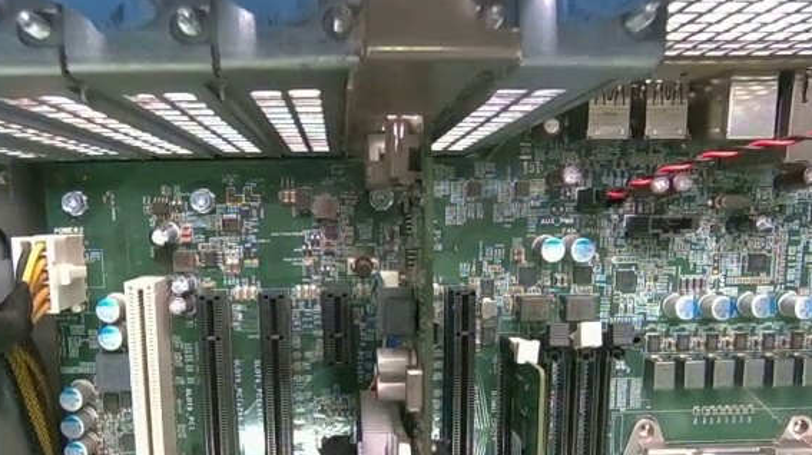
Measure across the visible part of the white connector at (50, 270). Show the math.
True span ≈ 2.3 cm
Opposite edges: (45, 235), (56, 311)
Span in pixels = √((56 − 45)² + (311 − 235)²) = 77 px
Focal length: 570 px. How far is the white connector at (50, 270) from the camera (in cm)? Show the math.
Distance from the camera = focal length × true span ÷ span in pixels = 570 × 2.3 ÷ 77 = 17.0 cm
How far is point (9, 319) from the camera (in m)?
0.135
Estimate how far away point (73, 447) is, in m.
0.187
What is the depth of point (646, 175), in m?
0.176
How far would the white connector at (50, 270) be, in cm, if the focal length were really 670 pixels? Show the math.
Distance from the camera = focal length × true span ÷ span in pixels = 670 × 2.3 ÷ 77 = 20.0 cm
